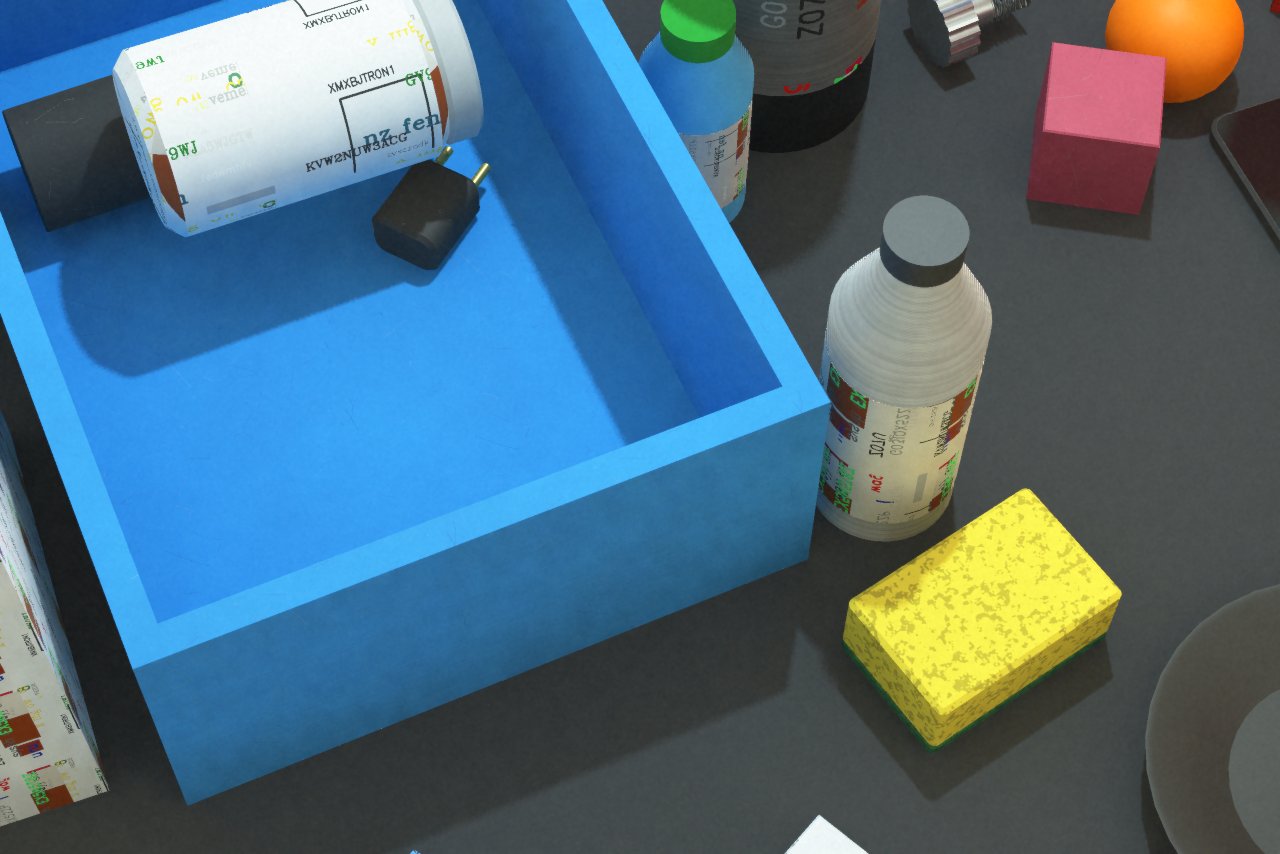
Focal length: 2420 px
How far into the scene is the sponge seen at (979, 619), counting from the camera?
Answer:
35.9 inches
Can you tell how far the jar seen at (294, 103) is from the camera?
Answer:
37.4 inches
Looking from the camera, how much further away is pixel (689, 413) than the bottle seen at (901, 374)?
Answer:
5.2 inches
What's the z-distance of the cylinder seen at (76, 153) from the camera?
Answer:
39.6 inches
